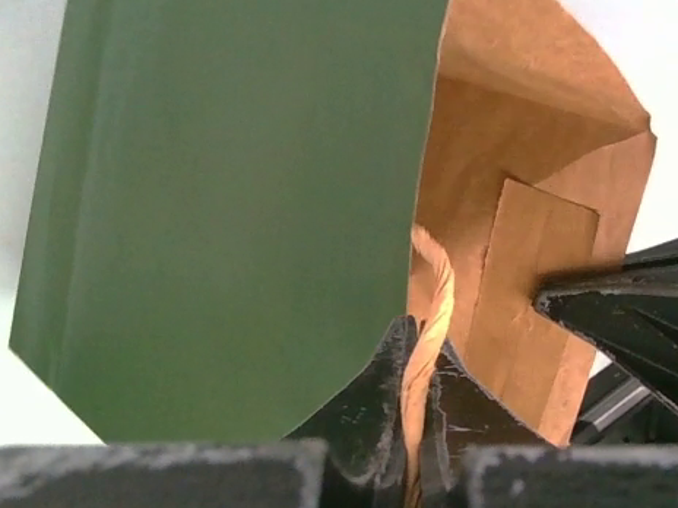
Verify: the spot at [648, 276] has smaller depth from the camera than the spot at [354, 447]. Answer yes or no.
No
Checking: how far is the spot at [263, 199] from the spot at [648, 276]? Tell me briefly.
About 13.6 centimeters apart.
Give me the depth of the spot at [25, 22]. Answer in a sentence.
I'd estimate 44.0 centimeters.
